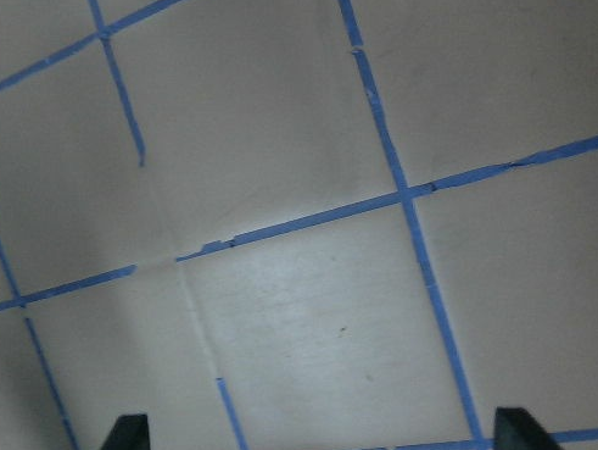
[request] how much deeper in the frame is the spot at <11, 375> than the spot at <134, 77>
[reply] 15.3cm.
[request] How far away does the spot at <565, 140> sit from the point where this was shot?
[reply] 44.5cm.
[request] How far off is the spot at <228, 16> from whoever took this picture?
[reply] 51.1cm.
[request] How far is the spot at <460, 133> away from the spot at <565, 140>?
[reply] 7.8cm.
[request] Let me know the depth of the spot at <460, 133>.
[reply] 46.9cm.
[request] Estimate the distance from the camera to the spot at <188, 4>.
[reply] 52.1cm.
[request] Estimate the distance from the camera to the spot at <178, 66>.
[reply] 53.8cm.
